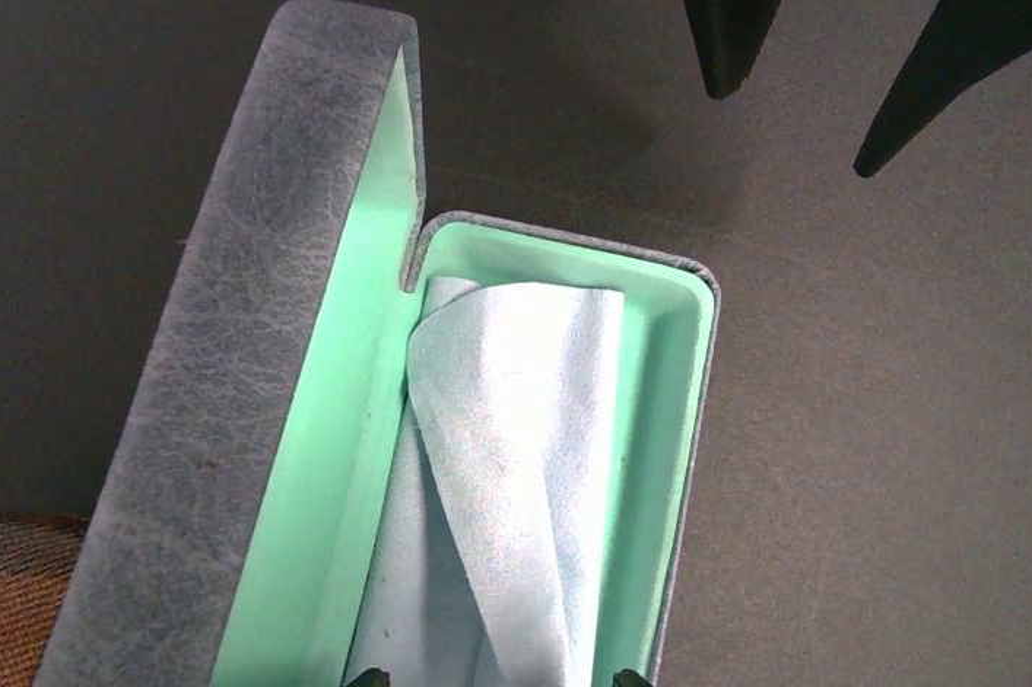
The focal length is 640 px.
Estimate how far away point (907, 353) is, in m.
0.157
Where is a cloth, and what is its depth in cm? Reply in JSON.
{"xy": [479, 603], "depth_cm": 12.2}
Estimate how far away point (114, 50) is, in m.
0.158
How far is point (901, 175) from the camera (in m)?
0.164
